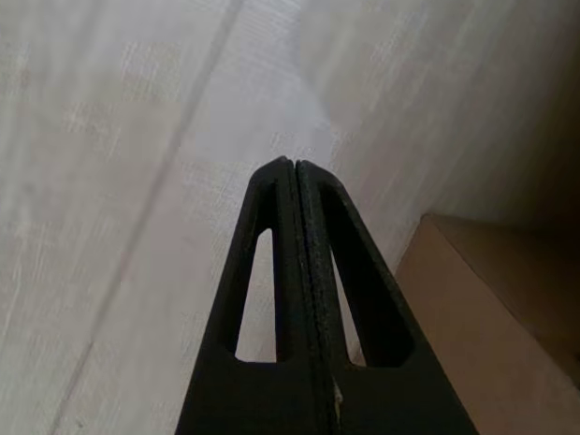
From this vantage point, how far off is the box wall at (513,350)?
around 7.8 inches
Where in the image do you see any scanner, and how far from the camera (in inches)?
No scanner in view, so I can't say.
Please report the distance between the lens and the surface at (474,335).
around 8.6 inches
